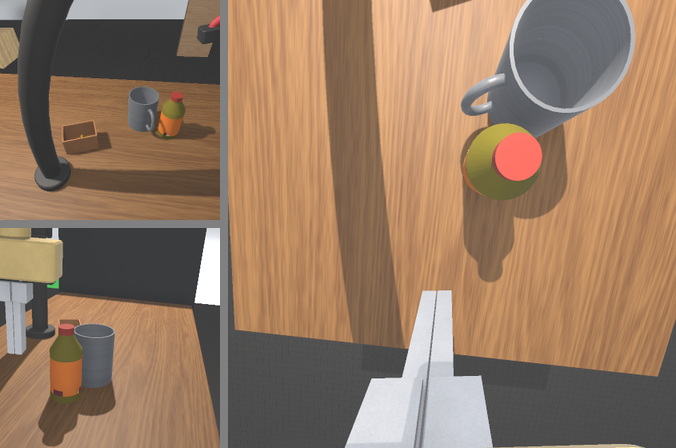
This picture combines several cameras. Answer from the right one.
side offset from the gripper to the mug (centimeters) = right by 12.7
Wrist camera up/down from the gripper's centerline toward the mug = up
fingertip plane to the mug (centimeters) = 11.4
